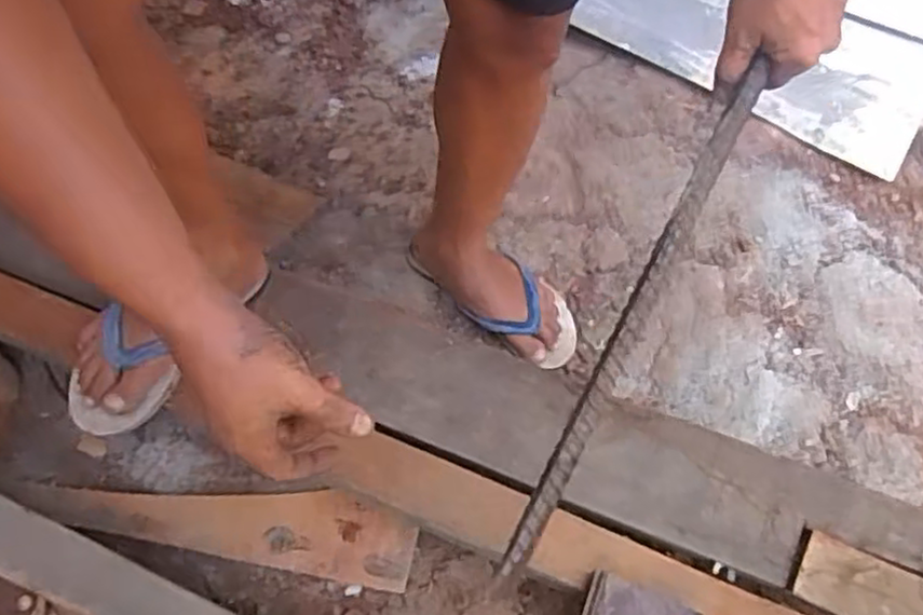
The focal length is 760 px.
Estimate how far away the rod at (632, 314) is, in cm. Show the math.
Edge pixels: (764, 54), (504, 578)
Actual span: about 41.2 cm
Span in the image = sqrt((764 - 504)^2 + (578 - 54)^2) = 585 px
Distance from the camera = focal length * actual span / span in the image = 760 * 41.2 / 585 = 53.5 cm
